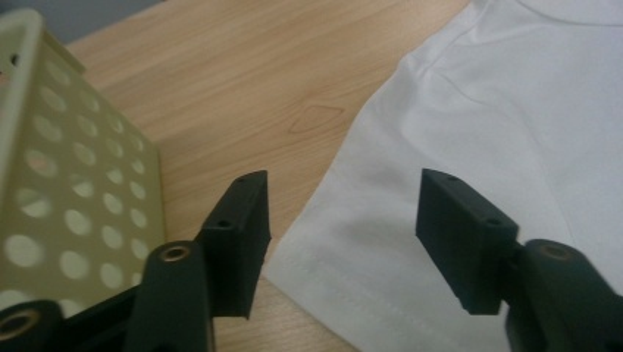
<question>depth of pixel <407, 63> relative to pixel <97, 192>, how much more
I need it in inches. No need to be exact. Don't use digits.</question>
<answer>two inches</answer>
<question>depth of pixel <218, 119> relative to pixel <557, 257>, how much more
I need it in inches. No need to be exact. Don't use digits.</question>
<answer>five inches</answer>
<question>For pixel <513, 88> and pixel <410, 254>, which is farther from the camera?</question>
<answer>pixel <513, 88></answer>
<question>depth of pixel <591, 88>
I need it in inches. No need to be exact. Don't use digits.</question>
<answer>six inches</answer>
<question>Give an estimate of the distance between pixel <407, 63> and pixel <218, 119>. I need it in inches. No need to be exact. Don't use digits.</question>
<answer>four inches</answer>
<question>How much is the distance from pixel <591, 88> to pixel <410, 254>? I need it in inches. No need to be exact. Don't use digits.</question>
<answer>four inches</answer>
<question>What distance separates pixel <97, 192> from pixel <557, 257>? I need it in inches. No need to be exact. Don't use digits.</question>
<answer>five inches</answer>
